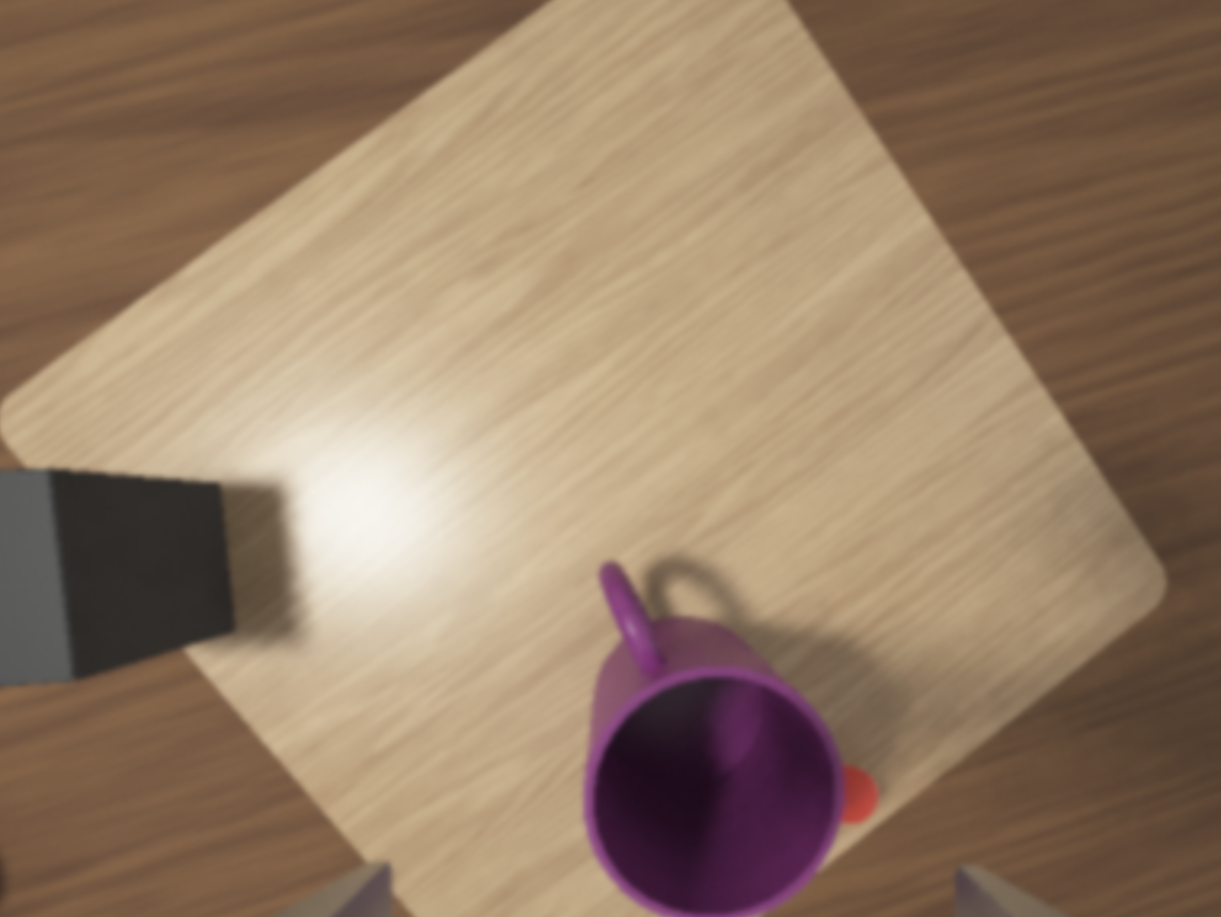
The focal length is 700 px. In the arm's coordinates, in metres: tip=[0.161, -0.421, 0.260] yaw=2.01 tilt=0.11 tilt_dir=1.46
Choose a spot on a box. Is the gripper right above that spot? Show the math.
Box: at (81, 572)
Spot straight below the gripper: (634, 659)
Gap right in the picture ~ -0.175 m
Gap up in the picture ~ 0.047 m
Picture right, in the arm's axes = (cos(yaw), sin(yaw)) = (cos(2.01), sin(2.01)) = (-0.425, 0.905)
Picture up, in the arm's axes = (-sin(yaw), cos(yaw)) = (-0.905, -0.425)
Move = gap right * picture right + gap up * picture up = -0.175 * (-0.425, 0.905) + 0.047 * (-0.905, -0.425) = (0.032, -0.178) m
New position = tip + move = (0.161, -0.421) + (0.032, -0.178) = (0.193, -0.599) m
Length of the move = sqrt(0.032**2 + (-0.178)**2) = 0.181 m
Lined up (within 0.02 m)? 0.181 >= 0.02, so no
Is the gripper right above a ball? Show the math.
Ball: at (860, 796)
Spot straight below the gripper: (634, 659)
Gap right in the picture ~ 0.099 m
Gap up in the picture ~ -0.058 m
Picture right, in the arm's axes = (cos(yaw), sin(yaw)) = (cos(2.01), sin(2.01)) = (-0.425, 0.905)
Picture up, in the arm's axes = (-sin(yaw), cos(yaw)) = (-0.905, -0.425)
Move = gap right * picture right + gap up * picture up = 0.099 * (-0.425, 0.905) + (-0.058) * (-0.905, -0.425) = (0.010, 0.114) m
New position = tip + move = (0.161, -0.421) + (0.010, 0.114) = (0.171, -0.307) m
Length of the move = sqrt(0.010**2 + 0.114**2) = 0.114 m
Lined up (within 0.02 m)? 0.114 >= 0.02, so no
